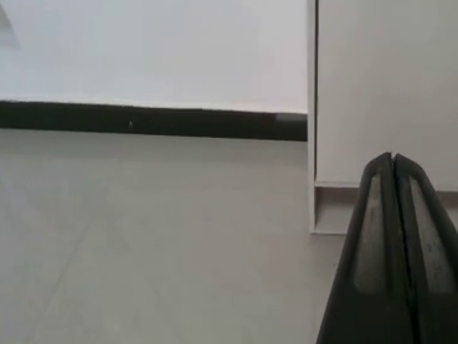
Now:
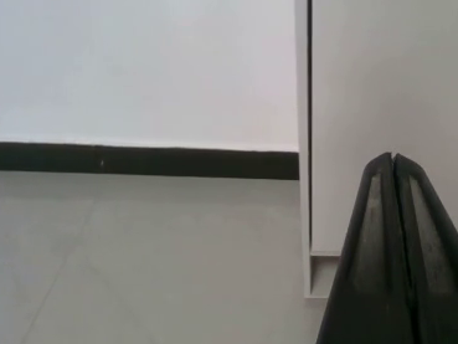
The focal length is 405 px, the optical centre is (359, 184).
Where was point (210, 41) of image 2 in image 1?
[230, 11]
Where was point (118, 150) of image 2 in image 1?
[146, 112]
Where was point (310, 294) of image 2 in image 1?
[315, 229]
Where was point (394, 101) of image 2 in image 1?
[384, 37]
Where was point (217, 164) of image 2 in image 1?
[233, 124]
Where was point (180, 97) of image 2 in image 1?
[203, 62]
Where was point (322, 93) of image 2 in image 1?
[329, 30]
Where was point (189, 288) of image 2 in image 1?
[211, 224]
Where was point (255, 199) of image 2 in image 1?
[266, 154]
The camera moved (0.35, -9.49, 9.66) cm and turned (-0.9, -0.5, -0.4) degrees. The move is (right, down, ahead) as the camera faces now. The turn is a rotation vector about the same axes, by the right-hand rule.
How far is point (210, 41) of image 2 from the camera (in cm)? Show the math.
Match in image 1: (230, 11)
Lens distortion: small
Corrected for the turn = (230, 11) rotated by (0.9, 0.5, 0.4) degrees = (234, 3)
Shift in y = 3 - 41 = -38 px
Pixels from centre = 3 - 184 = -181 px
Depth = (focal length * move down - pixels from centre * move ahead) / shift = (405 * (-9.49) - (-181) * 9.66) / (-38) = (-3843.45 - (-1748.46)) / (-38) = -2094.99 / (-38) = 55.1 cm
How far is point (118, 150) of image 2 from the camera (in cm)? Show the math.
Match in image 1: (146, 112)
Lens distortion: small
Corrected for the turn = (146, 112) rotated by (0.9, 0.5, 0.4) degrees = (150, 104)
Shift in y = 104 - 150 = -46 px
Pixels from centre = 104 - 184 = -80 px
Depth = (focal length * move down - pixels from centre * move ahead) / shift = (405 * (-9.49) - (-80) * 9.66) / (-46) = (-3843.45 - (-772.8)) / (-46) = -3070.65 / (-46) = 66.8 cm
